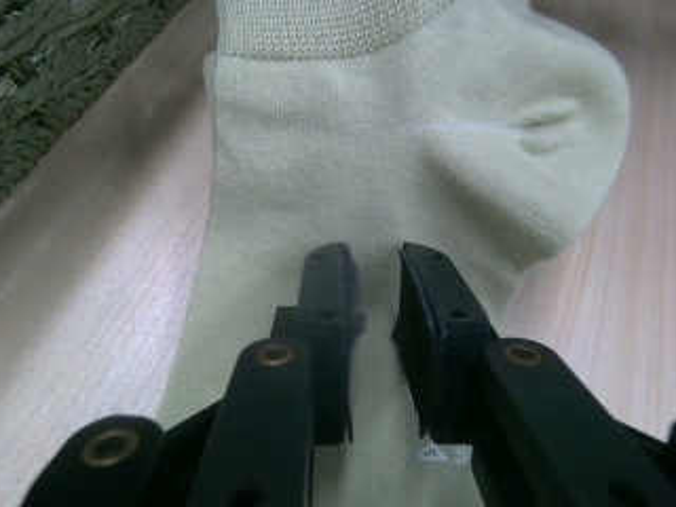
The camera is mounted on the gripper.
Operator: Work out how far the point at (322, 87) is from the camera's viewpoint. Report lengths in cm.
Robot: 11.7 centimetres
Operator: From the point at (296, 85), how far is the point at (269, 153) (cm)?
Robot: 2.2 centimetres
Operator: distance from camera to the point at (269, 153) (cm)?
Robot: 10.9 centimetres
Operator: How far away from the viewer does the point at (374, 106) sit (cm)?
Robot: 11.7 centimetres
Operator: Now find how far the point at (389, 408) is from the point at (358, 233). Report lengths in cm.
Robot: 3.8 centimetres
Operator: Find the distance between the point at (358, 233) and the camera. Report lengths in cm.
Robot: 10.4 centimetres
